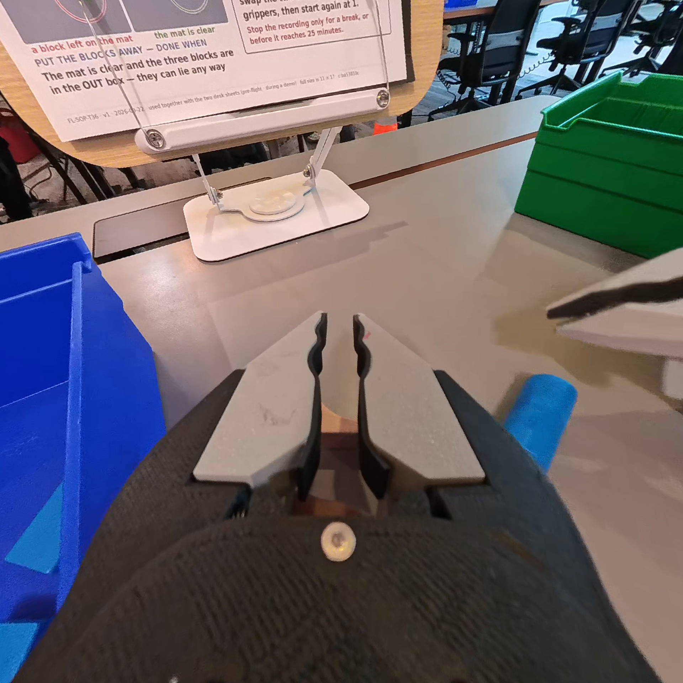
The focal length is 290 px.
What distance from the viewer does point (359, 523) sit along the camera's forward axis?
52 mm

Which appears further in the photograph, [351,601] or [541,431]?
[541,431]

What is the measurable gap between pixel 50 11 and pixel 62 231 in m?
0.29

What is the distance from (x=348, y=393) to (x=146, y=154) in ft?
0.81

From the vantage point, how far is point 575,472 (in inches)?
6.96

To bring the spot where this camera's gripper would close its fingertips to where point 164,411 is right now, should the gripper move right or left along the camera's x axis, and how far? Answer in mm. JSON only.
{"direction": "left", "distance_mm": 133}

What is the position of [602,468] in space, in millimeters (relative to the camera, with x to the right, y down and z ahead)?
(162, 79, 178)

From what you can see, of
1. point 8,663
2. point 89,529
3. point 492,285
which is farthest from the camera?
point 492,285

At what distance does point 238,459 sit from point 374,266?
271mm

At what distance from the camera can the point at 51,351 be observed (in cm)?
21.1

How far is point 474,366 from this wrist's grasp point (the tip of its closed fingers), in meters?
0.13

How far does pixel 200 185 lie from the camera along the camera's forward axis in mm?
451

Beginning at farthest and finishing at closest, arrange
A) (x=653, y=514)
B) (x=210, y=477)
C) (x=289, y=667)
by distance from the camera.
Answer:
(x=653, y=514), (x=210, y=477), (x=289, y=667)

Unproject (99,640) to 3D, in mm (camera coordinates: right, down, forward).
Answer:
(-33, 41, 40)

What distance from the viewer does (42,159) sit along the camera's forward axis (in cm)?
253.6

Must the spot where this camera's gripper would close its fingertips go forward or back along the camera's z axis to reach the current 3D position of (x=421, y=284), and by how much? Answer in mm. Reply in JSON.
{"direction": "forward", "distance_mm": 135}

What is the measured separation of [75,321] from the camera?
0.13m

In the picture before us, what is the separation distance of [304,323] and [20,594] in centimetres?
21.0

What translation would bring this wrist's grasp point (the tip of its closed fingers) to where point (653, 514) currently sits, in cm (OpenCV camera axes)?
(17.7, 11.2, 0.9)

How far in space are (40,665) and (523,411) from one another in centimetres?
20.8

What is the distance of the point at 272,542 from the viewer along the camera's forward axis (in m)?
0.05

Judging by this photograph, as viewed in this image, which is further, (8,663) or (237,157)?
(237,157)

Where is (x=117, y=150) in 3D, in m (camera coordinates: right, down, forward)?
(-0.170, -0.145, 0.218)

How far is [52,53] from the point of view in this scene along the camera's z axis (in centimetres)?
18.2

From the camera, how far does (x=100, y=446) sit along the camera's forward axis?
111mm

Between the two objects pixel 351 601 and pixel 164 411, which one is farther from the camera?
pixel 164 411

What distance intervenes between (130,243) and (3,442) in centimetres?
25.0
